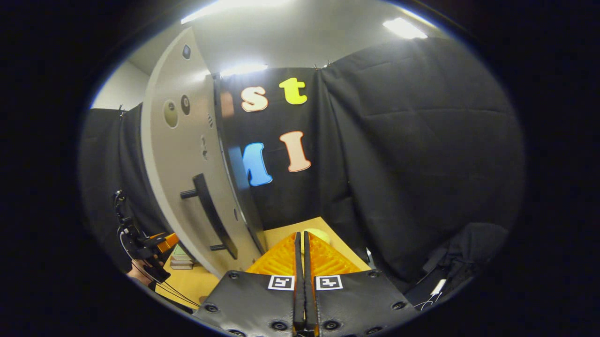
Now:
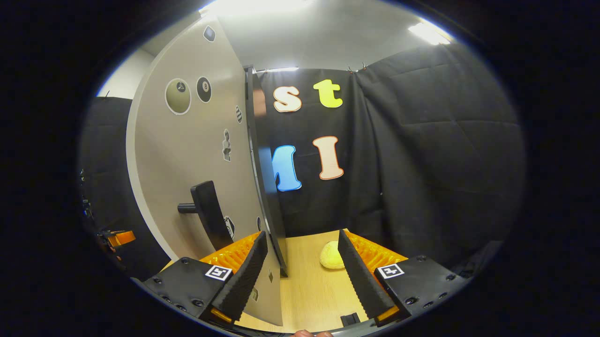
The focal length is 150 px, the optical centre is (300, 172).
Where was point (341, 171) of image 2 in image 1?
[308, 163]
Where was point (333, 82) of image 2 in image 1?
[298, 79]
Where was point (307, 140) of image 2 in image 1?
[275, 136]
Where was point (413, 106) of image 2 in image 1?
[375, 99]
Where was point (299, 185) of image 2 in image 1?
[270, 179]
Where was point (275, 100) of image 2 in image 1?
[243, 100]
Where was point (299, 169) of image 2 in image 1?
[268, 164]
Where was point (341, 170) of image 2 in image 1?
[308, 162]
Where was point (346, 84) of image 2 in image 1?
[311, 81]
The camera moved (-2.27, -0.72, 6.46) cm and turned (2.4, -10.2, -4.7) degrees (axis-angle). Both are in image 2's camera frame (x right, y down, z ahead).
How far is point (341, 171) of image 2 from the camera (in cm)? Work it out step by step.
In image 1: (308, 163)
Lens distortion: small
With the camera's turn undone = (308, 163) rotated by (-2.4, 10.2, 4.7) degrees = (336, 171)
Disparity in x = 336 - 341 = -5 px, too small to triangulate
Estimated depth ~ 99.4 cm
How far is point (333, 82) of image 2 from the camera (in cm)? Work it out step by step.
In image 1: (298, 79)
Lens distortion: too large to triangulate
Estimated depth ~ 94.3 cm
